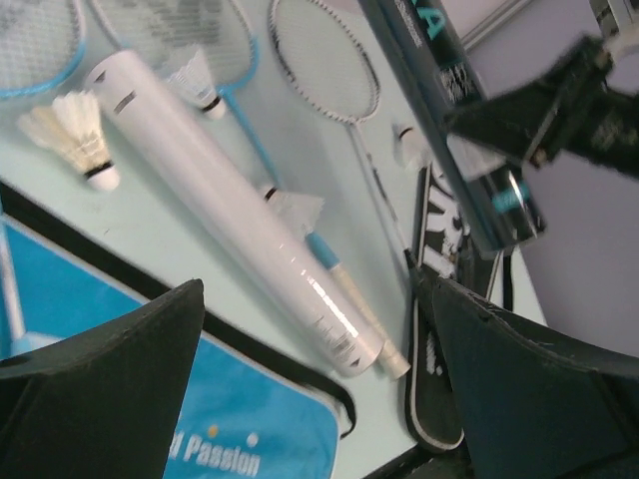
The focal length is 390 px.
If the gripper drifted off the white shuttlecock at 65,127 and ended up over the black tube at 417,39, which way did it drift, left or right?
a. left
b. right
b
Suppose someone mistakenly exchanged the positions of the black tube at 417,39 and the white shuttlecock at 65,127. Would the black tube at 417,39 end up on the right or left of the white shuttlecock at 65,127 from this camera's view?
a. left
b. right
a
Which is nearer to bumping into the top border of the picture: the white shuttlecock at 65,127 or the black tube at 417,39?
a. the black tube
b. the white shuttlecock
a
